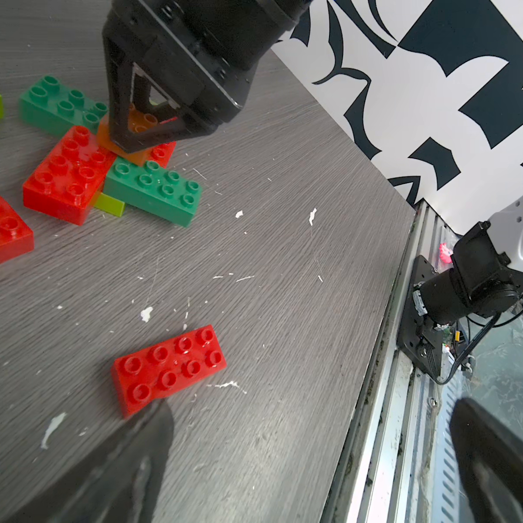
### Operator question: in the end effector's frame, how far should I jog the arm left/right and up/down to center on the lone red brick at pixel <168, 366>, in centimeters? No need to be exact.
Move 9cm to the left and 6cm down.

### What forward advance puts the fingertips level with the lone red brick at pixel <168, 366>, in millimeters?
Roughly 75mm.

